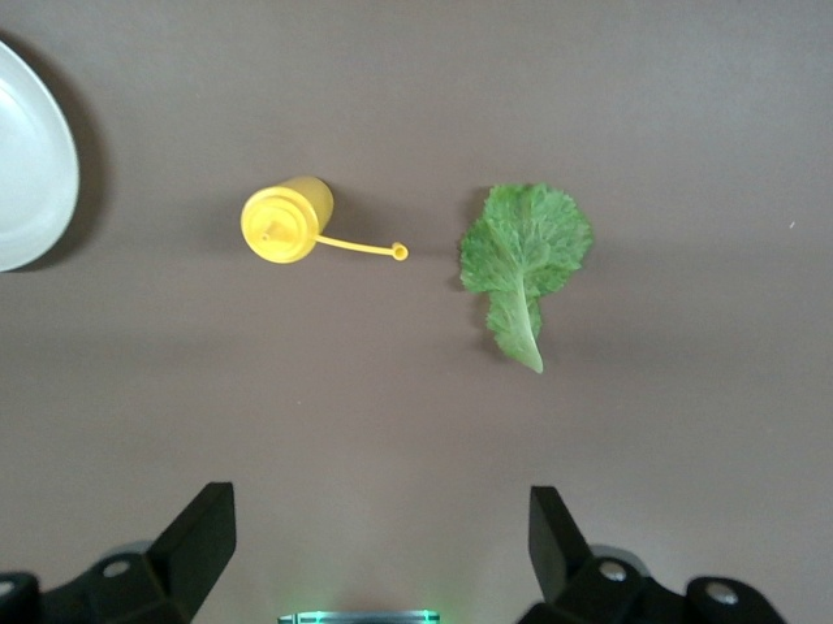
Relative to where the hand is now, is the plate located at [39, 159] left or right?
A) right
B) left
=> B) left
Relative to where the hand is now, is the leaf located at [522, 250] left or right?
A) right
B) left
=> A) right
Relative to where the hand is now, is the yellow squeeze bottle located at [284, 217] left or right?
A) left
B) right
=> A) left
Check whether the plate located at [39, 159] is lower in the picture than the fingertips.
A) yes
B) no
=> B) no
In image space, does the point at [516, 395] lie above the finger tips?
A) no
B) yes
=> B) yes
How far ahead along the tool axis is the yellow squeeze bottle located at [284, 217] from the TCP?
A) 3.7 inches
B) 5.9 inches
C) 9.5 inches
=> B) 5.9 inches
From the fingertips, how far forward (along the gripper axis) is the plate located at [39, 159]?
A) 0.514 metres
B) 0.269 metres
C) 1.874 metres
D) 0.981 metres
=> B) 0.269 metres
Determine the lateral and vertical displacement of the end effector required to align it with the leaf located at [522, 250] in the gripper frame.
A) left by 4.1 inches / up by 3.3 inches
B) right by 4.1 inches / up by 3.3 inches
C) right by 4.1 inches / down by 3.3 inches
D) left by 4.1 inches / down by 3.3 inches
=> B) right by 4.1 inches / up by 3.3 inches
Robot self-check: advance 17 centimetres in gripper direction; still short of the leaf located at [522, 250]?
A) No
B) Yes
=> B) Yes
